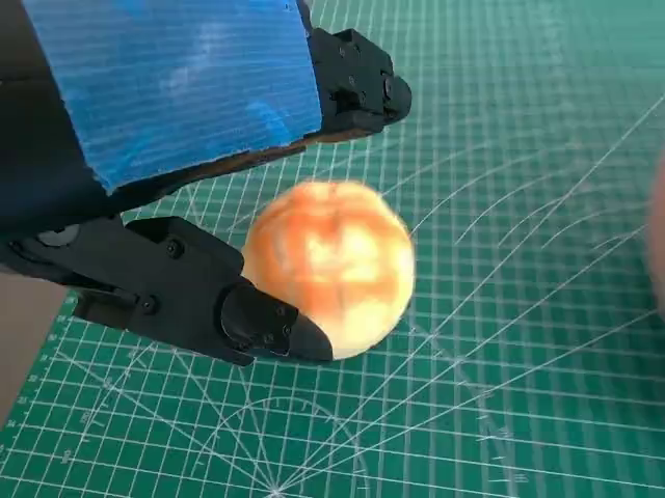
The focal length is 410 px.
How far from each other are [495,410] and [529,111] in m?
0.178

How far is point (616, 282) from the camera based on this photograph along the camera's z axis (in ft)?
0.599

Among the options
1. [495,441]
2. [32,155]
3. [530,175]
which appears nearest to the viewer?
[32,155]

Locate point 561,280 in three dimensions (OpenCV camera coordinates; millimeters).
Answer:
(106, 13, 186)

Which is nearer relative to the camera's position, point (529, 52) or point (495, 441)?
point (495, 441)

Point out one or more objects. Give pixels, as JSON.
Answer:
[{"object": "bun", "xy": [334, 265]}]

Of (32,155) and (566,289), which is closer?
(32,155)

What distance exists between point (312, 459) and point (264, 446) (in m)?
0.020

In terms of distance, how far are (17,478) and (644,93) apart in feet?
1.230

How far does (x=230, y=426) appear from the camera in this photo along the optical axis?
0.168 meters

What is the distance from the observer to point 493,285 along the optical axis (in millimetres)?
188

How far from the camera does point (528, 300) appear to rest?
0.183 metres

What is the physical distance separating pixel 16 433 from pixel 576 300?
25.2 centimetres

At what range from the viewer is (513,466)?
0.150 meters

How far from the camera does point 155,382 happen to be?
181 millimetres

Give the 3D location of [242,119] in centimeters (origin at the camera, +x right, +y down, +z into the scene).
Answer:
(-1.4, -2.1, 6.5)

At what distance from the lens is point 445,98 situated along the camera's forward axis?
0.257 meters

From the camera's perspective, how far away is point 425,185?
0.223 meters
